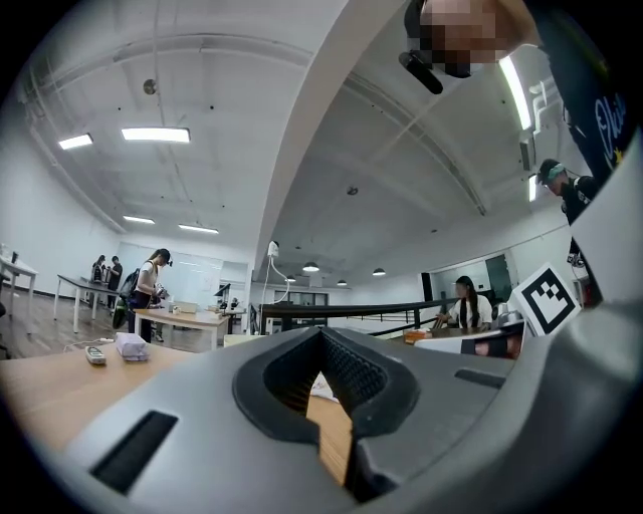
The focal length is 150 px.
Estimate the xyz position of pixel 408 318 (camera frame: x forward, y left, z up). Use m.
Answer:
(5.374, -3.646, -2.645)

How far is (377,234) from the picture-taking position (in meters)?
4.956

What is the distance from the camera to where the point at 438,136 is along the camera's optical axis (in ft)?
5.503

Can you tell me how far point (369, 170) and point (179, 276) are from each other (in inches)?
240.00

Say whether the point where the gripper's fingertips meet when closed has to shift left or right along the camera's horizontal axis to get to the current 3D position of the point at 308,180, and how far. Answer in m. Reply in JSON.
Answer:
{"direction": "left", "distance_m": 0.219}

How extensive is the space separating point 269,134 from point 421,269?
6.955 meters

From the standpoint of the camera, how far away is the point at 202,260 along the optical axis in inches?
171.60

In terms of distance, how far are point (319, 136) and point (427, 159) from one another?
2.080m

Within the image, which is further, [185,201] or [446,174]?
[185,201]

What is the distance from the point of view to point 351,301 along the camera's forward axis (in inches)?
251.61

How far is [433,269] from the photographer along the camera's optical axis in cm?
566.3

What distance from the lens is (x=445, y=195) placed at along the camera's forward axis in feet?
9.996

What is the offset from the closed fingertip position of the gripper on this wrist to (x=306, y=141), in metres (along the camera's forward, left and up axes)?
(0.879, 0.099, 0.913)

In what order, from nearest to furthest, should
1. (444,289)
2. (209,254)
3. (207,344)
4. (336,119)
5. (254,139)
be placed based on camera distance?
(336,119) < (254,139) < (207,344) < (209,254) < (444,289)

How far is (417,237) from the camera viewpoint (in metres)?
4.964

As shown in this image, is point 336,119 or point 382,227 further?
point 382,227

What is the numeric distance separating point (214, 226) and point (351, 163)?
16.639ft

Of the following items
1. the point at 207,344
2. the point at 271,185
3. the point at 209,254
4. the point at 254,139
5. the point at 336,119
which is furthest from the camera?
the point at 209,254

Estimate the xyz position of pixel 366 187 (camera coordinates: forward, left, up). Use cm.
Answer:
(314.1, -105.6, 150.0)

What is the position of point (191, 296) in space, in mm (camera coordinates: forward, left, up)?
(3852, 4022, -1348)

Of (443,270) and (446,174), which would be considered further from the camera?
(443,270)

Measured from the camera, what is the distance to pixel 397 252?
5832 mm

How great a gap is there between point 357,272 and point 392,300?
6.578ft

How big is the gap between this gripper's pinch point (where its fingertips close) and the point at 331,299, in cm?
672.9

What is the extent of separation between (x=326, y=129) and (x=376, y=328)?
7.911 meters

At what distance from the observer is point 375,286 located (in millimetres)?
6467

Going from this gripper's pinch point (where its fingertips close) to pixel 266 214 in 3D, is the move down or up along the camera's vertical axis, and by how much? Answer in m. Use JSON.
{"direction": "up", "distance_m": 0.591}
